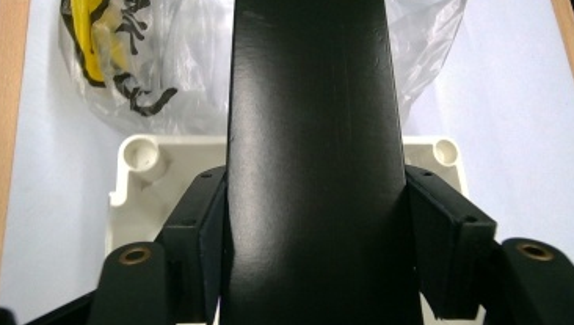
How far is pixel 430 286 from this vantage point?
3.07 inches

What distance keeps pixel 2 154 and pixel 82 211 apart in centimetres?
6.6

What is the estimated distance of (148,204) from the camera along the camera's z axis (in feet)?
0.65

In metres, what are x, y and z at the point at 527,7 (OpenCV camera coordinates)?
(0.264, -0.171, 0.375)

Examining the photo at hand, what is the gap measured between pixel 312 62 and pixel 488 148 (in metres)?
0.28

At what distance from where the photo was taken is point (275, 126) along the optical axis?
0.09 metres

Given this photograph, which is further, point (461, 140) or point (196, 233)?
point (461, 140)

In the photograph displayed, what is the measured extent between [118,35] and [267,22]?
6.28 inches

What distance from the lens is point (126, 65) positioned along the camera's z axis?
0.23 metres

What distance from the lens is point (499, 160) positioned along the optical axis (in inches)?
12.46

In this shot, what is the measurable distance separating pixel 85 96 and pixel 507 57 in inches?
15.05

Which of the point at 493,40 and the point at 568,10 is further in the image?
the point at 568,10

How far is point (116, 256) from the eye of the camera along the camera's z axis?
6.5 centimetres

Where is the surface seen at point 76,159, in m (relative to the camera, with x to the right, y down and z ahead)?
(-0.146, -0.002, 0.234)

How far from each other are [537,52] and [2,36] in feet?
1.61

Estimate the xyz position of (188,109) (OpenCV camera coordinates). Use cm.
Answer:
(-5.6, -3.0, 19.5)

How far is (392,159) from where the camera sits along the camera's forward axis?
0.09 meters

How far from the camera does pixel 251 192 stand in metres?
0.09

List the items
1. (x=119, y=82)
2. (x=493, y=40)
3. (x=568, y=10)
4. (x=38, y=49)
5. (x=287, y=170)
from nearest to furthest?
(x=287, y=170) → (x=119, y=82) → (x=38, y=49) → (x=493, y=40) → (x=568, y=10)

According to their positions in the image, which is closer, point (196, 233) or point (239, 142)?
point (196, 233)

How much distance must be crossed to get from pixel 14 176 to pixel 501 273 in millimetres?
273

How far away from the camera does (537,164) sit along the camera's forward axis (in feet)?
1.07

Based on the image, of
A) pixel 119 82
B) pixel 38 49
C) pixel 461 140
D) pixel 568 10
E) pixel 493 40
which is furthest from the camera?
pixel 568 10
